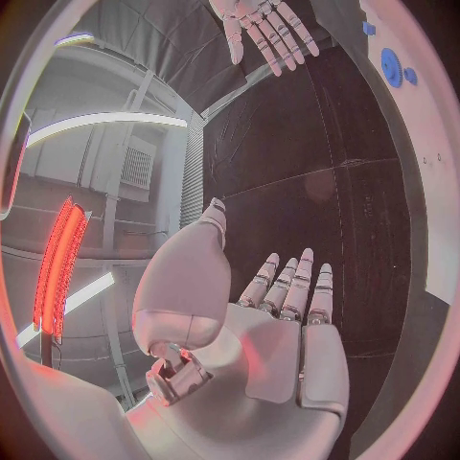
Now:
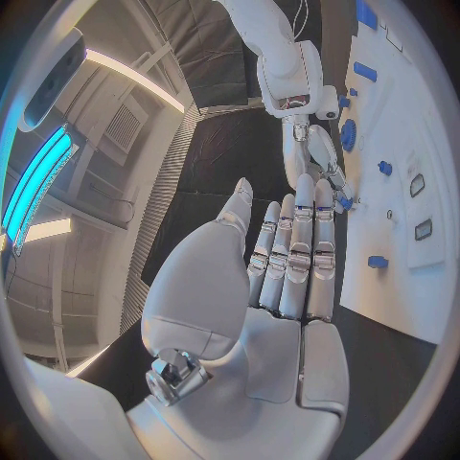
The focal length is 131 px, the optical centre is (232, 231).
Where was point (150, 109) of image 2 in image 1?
[156, 139]
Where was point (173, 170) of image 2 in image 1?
[195, 184]
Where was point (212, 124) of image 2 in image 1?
[218, 121]
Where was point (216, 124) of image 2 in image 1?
[222, 119]
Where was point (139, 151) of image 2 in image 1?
[158, 182]
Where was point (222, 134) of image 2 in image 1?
[232, 126]
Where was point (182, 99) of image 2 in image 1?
[181, 114]
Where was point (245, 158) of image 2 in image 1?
[264, 139]
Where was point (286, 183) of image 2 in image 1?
[316, 149]
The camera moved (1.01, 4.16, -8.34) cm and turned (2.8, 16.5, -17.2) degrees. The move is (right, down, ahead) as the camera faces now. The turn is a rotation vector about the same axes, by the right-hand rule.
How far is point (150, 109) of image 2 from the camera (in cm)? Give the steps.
Same point in image 1: (156, 139)
Lens distortion: too large to triangulate
Estimated depth ≈ 178.8 cm
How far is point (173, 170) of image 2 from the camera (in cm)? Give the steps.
Same point in image 1: (195, 184)
Lens distortion: too large to triangulate
Estimated depth ≈ 126.7 cm
